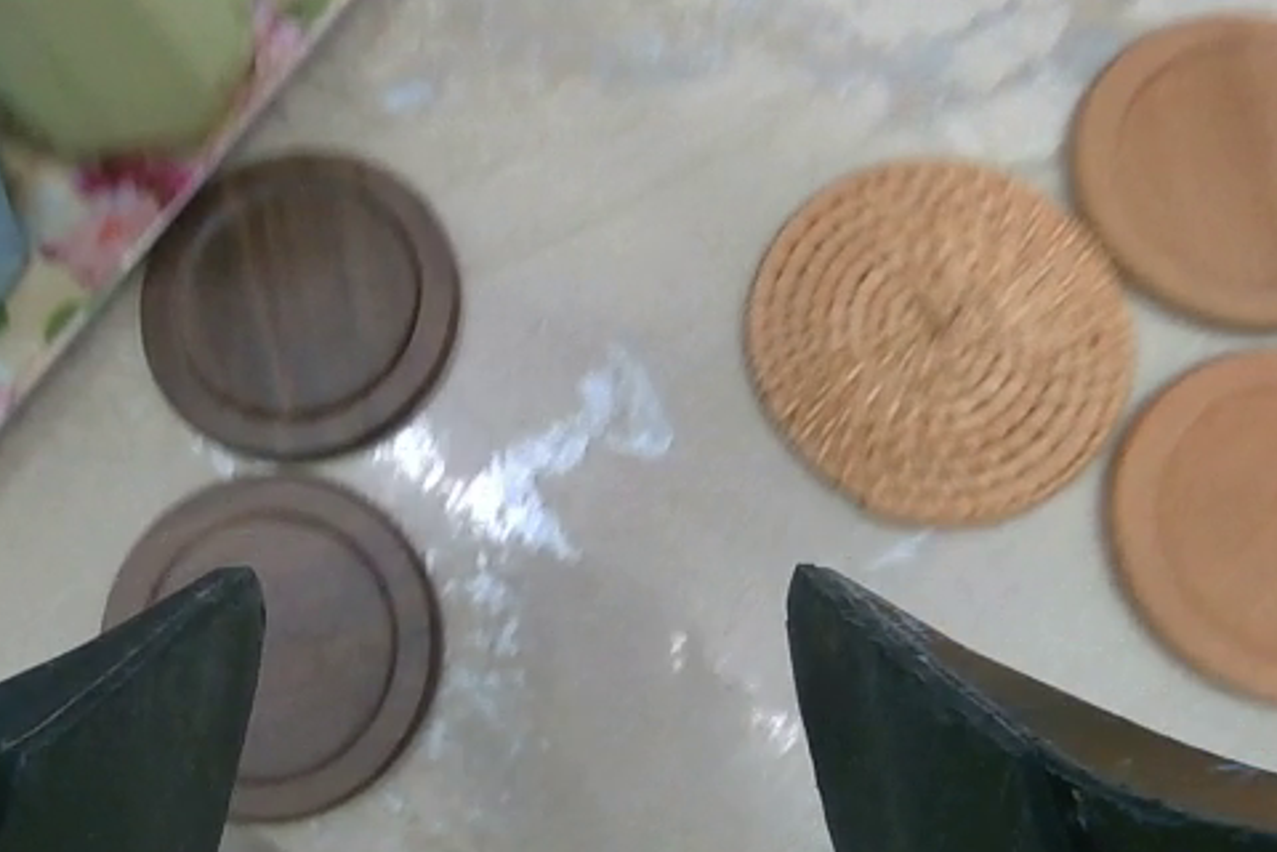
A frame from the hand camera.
| gripper opening for the woven coaster | 10.0 cm |
| direct distance the floral mat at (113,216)–the woven coaster at (940,339) | 23.2 cm |
